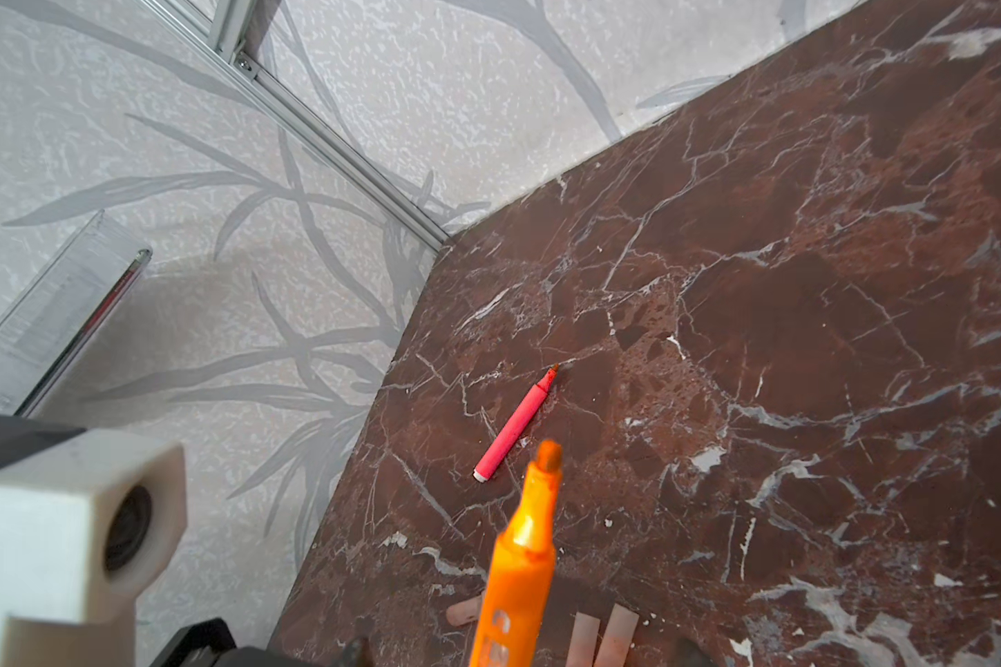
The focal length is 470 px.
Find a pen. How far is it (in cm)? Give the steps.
Pixel: (511, 604)
Edge pixels: (481, 607), (541, 621)
Size in the image = sqrt((541 - 481)^2 + (621 - 607)^2) = 62 px
Physical size: about 1.5 cm
Depth = focal length * physical size / size in the image = 470 * 1.5 / 62 = 11.4 cm
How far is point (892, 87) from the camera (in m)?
0.319
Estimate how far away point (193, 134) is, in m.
0.642
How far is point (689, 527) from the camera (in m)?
0.281
